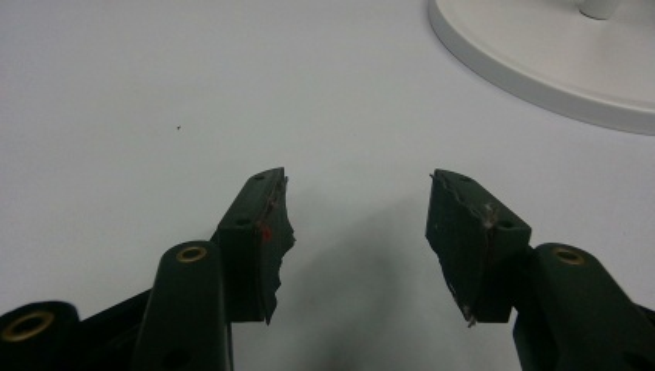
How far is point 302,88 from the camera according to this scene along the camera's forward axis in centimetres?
18.1

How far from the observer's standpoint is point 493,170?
0.490ft

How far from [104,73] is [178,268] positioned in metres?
0.175

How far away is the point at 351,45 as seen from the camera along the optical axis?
206 millimetres

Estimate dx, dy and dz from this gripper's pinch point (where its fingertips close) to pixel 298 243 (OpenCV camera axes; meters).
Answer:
(-0.021, 0.020, 0.015)

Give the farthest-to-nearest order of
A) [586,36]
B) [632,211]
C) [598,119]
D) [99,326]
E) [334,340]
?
[586,36]
[598,119]
[632,211]
[334,340]
[99,326]

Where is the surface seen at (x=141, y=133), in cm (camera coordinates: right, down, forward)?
(-8.9, -2.5, 15.9)

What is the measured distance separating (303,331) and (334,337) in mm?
10

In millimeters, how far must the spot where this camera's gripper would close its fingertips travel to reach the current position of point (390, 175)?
40

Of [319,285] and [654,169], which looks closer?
[319,285]

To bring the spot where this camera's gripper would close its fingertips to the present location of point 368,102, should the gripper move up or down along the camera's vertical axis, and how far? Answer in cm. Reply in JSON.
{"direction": "up", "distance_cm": 4.5}

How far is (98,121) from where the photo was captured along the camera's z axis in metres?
0.164

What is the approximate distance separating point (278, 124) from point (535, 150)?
12.3 centimetres

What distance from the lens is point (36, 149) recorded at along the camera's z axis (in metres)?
0.152

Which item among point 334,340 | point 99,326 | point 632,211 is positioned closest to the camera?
point 99,326

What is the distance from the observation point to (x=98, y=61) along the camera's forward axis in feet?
0.634

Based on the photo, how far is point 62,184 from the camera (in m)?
0.141

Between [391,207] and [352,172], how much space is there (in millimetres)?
24

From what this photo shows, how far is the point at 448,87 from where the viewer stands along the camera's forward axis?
0.184m

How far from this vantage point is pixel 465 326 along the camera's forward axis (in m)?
0.110

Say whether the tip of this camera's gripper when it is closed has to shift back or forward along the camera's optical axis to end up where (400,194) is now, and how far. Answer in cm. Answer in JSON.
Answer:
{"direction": "forward", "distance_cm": 3.0}

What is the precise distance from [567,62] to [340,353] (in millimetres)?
190

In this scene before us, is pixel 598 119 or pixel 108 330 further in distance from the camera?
pixel 598 119

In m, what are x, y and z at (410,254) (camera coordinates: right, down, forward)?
(0.031, 0.025, 0.125)

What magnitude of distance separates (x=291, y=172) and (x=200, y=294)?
0.093m

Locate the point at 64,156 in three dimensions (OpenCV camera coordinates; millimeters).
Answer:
(-119, -13, 150)

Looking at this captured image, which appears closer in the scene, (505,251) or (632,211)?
(505,251)
